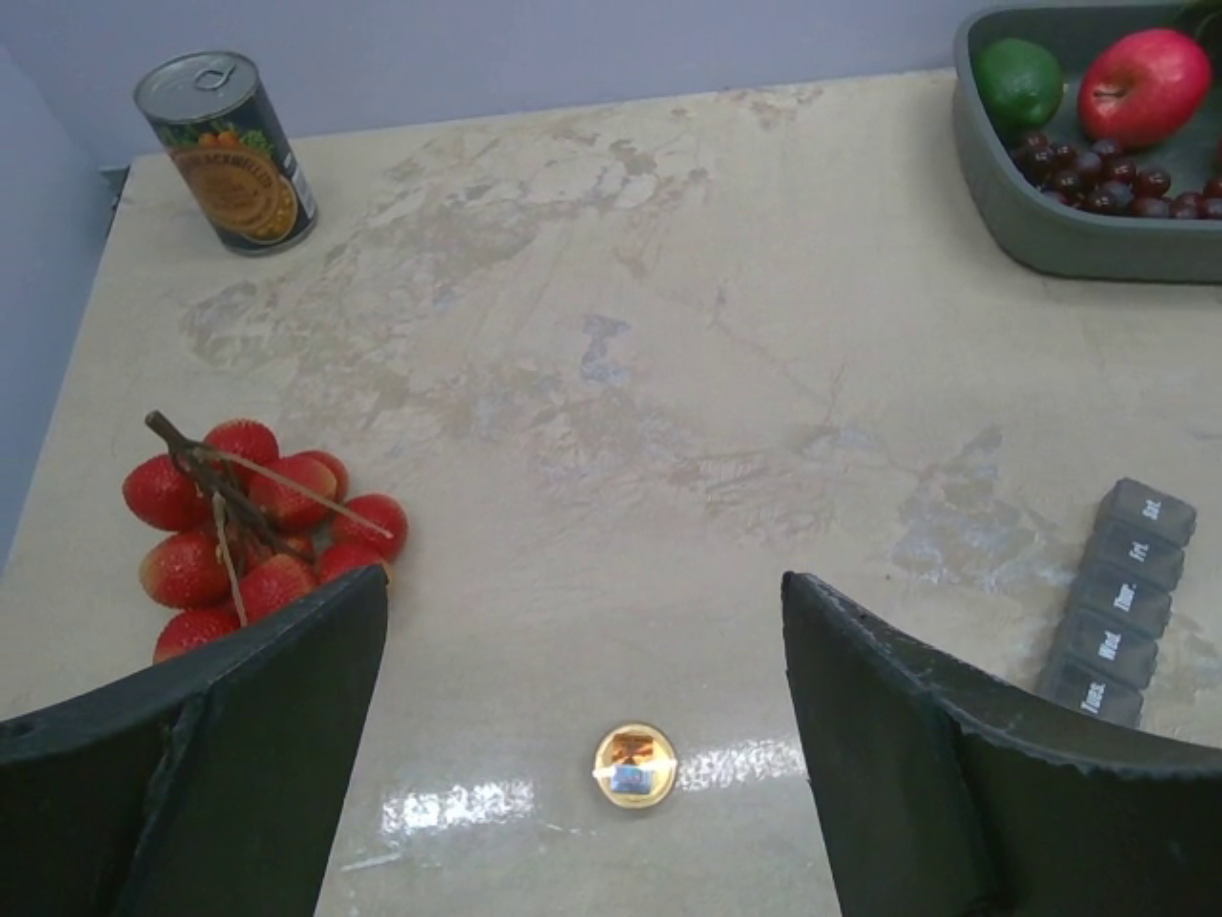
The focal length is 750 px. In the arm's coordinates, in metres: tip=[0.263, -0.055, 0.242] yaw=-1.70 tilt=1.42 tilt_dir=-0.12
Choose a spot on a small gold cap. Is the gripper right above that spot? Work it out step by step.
Small gold cap: pixel (632, 763)
Where the gripper would land: (624, 785)
Error right in the picture ≈ 0.004 m
Error up in the picture ≈ 0.010 m
Picture right, in the arm's axes = (cos(yaw), sin(yaw)) = (cos(-1.70), sin(-1.70)) = (-0.129, -0.992)
Picture up, in the arm's axes = (-sin(yaw), cos(yaw)) = (0.992, -0.129)
Move = error right · picture right + error up · picture up = 0.004 · (-0.129, -0.992) + 0.010 · (0.992, -0.129) = (0.009, -0.005) m
New position = tip + move = (0.263, -0.055) + (0.009, -0.005) = (0.272, -0.060) m
Distance to move = √(0.009² + (-0.005)²) = 0.010 m
Lined up (within 0.02 m)? 0.010 < 0.02, so yes
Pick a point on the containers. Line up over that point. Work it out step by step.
Containers: pixel (1127, 602)
Where the gripper would land: (624, 785)
Error right in the picture ≈ 0.246 m
Error up in the picture ≈ 0.078 m
Picture right, in the arm's axes = (cos(yaw), sin(yaw)) = (cos(-1.70), sin(-1.70)) = (-0.129, -0.992)
Picture up, in the arm's axes = (-sin(yaw), cos(yaw)) = (0.992, -0.129)
Move = error right · picture right + error up · picture up = 0.246 · (-0.129, -0.992) + 0.078 · (0.992, -0.129) = (0.046, -0.254) m
New position = tip + move = (0.263, -0.055) + (0.046, -0.254) = (0.309, -0.309) m
Distance to move = √(0.046² + (-0.254)²) = 0.258 m
Lined up to begin with (within 0.02 m)? 0.258 ≥ 0.02, so no
